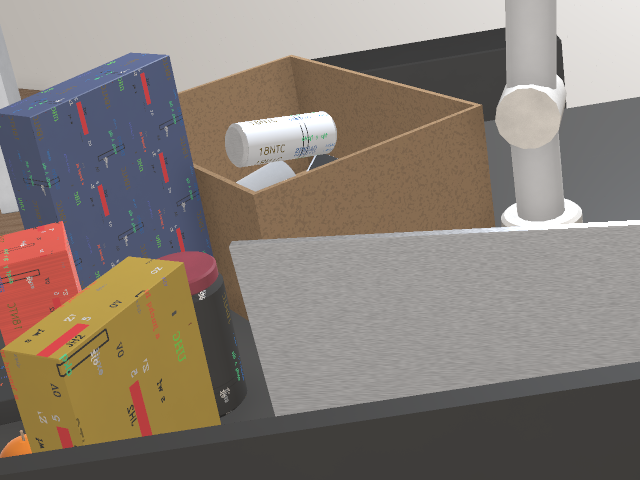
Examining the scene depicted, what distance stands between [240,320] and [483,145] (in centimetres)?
33.5

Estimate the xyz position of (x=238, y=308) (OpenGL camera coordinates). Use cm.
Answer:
(-9.1, -7.6, -130.9)

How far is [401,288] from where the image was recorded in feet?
3.024

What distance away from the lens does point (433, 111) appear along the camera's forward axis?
4.525 feet

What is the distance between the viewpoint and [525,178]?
131.2 centimetres

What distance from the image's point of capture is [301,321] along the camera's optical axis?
96.0 cm

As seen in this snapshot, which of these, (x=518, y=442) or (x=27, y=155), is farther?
(x=27, y=155)

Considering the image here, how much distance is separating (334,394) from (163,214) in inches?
13.45

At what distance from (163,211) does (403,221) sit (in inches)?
10.26

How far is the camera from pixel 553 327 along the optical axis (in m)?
0.914

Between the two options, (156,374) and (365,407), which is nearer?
(365,407)

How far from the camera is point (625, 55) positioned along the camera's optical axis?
357.9 centimetres

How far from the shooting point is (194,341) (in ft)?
3.218

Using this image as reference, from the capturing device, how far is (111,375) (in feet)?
2.925

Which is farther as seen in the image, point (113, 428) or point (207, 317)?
point (207, 317)

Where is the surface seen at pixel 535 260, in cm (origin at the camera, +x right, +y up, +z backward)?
(16.1, -1.5, -88.3)

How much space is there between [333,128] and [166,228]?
0.298m

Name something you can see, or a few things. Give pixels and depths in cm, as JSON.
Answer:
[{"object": "laptop", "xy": [437, 309], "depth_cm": 92.6}]
